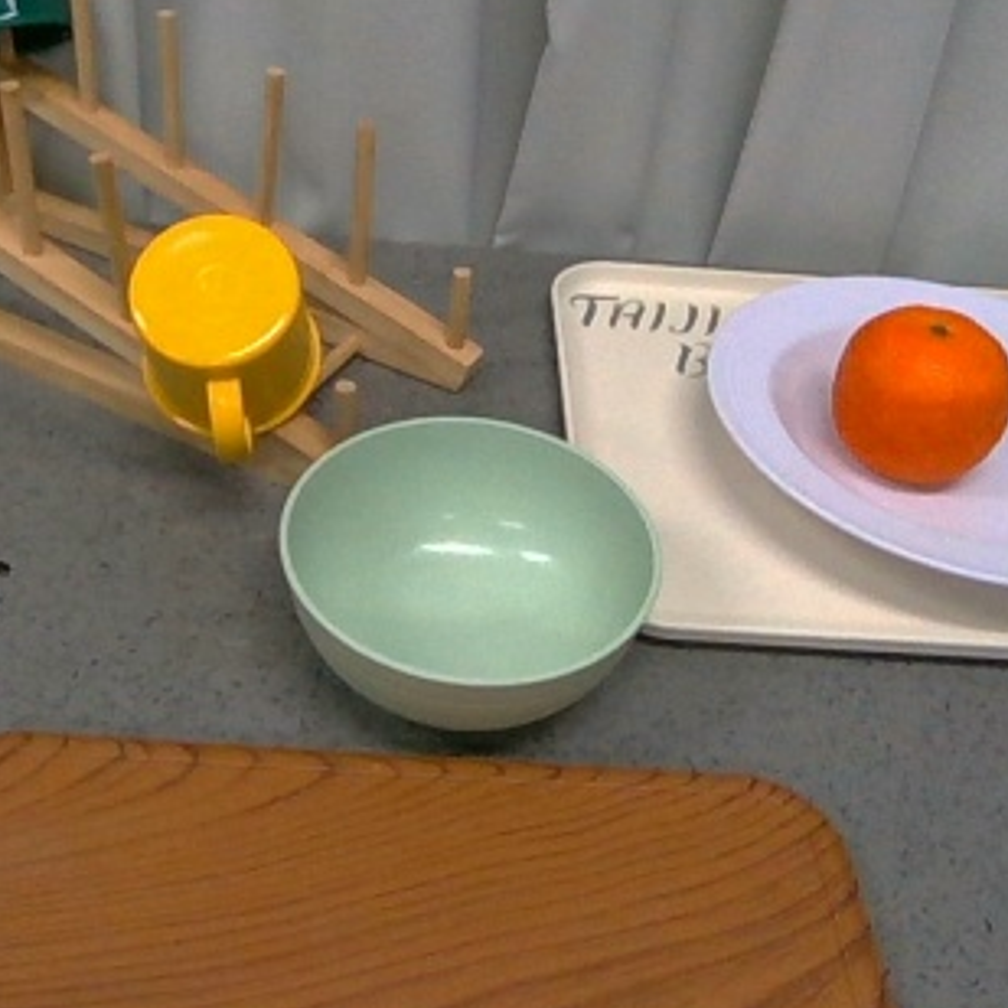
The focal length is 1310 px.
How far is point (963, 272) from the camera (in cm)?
75.9
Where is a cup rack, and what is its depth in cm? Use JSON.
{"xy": [34, 243], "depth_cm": 59.7}
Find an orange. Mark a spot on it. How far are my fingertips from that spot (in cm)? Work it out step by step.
Where the fingertips would meet: pixel (531, 582), depth ~ 10.2 cm
Orange: pixel (928, 389), depth ~ 54.9 cm
Ahead = object depth - fingertip depth = 54.9 - 10.2 = 44.7 cm
Right of the fingertips ~ 21.3 cm
Down from the fingertips ~ 0.0 cm
Straight-line distance = sqrt(ahead**2 + right**2 + down**2) = sqrt(44.7**2 + 21.3**2 + 0.0**2) = 49.5 cm
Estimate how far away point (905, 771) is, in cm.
46.2
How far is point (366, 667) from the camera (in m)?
0.427
